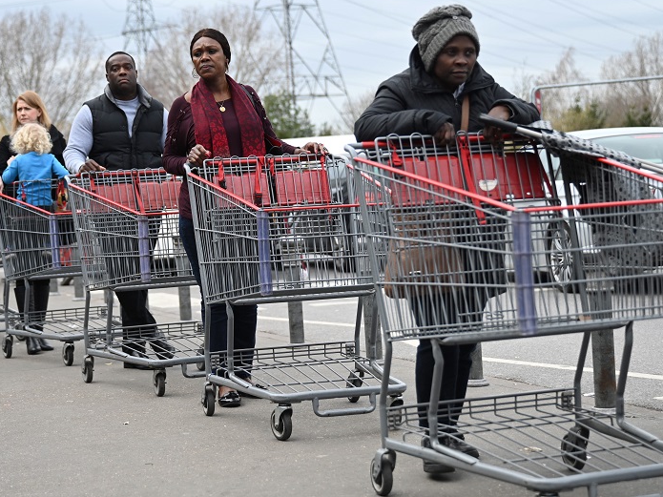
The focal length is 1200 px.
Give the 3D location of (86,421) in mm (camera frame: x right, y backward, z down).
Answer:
(-1400, -6855, 986)

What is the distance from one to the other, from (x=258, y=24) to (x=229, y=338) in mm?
57354

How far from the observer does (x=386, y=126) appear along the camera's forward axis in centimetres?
495

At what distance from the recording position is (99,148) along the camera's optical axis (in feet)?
30.0

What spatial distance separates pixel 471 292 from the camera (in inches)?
177

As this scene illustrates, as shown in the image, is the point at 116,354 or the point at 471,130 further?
the point at 116,354

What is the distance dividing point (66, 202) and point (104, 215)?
5.44ft

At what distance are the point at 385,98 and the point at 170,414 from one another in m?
2.69

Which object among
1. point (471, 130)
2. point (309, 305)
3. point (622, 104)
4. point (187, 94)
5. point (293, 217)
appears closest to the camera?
point (471, 130)

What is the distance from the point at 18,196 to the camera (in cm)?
994

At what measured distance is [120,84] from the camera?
902 cm

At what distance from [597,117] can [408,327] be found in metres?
54.9

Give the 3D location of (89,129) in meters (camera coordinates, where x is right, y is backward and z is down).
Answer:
(-1.84, -9.11, -0.90)

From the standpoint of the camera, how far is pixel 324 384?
6974 millimetres

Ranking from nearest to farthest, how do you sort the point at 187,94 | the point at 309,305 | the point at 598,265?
the point at 598,265 → the point at 187,94 → the point at 309,305

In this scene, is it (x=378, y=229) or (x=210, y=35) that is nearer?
(x=378, y=229)

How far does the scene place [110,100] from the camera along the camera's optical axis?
9.16m

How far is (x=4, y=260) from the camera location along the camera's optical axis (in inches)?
392

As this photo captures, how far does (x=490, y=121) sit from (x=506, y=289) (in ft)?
2.56

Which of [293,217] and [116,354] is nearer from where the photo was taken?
[293,217]

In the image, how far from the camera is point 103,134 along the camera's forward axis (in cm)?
911

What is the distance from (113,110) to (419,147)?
484 centimetres

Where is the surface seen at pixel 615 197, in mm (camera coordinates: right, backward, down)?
(1059, -4503, -188)
